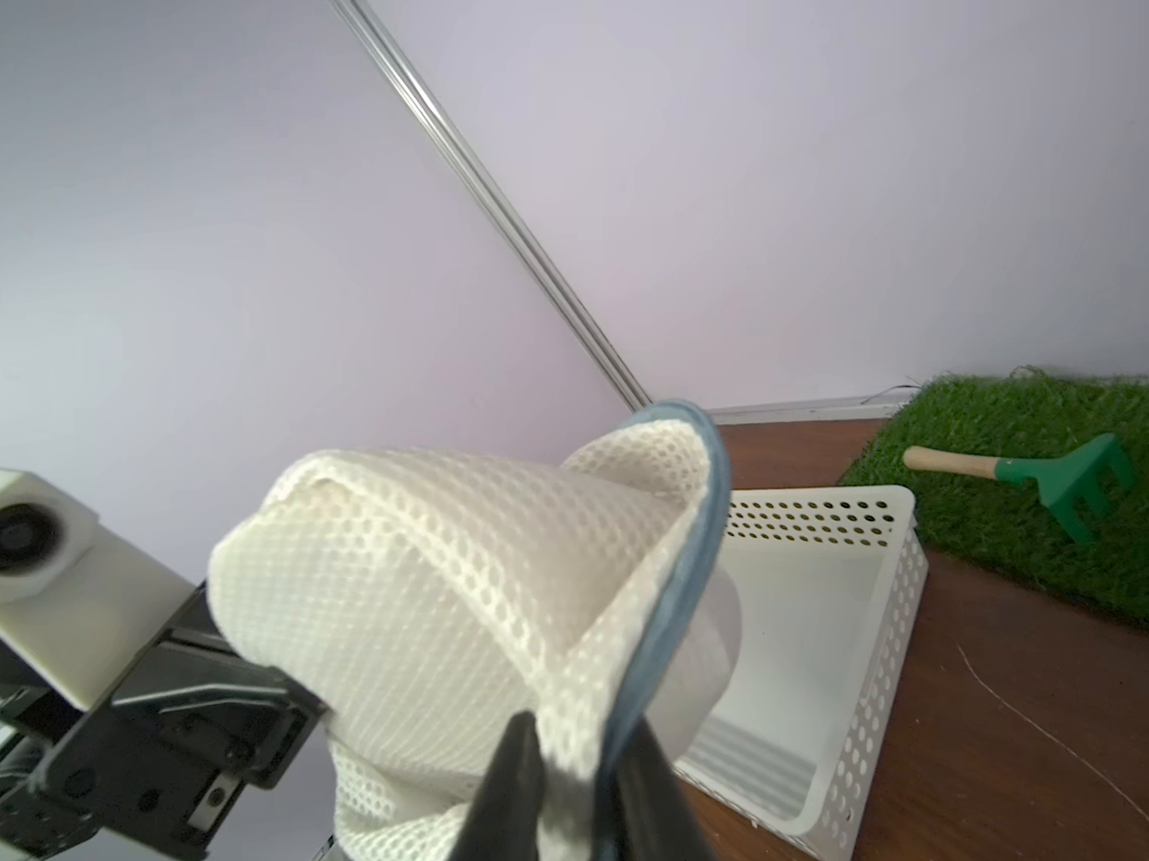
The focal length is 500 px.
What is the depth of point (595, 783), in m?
0.074
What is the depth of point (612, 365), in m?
0.907
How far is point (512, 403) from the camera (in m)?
0.846
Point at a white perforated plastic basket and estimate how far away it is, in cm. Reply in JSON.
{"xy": [823, 558], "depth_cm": 49.6}
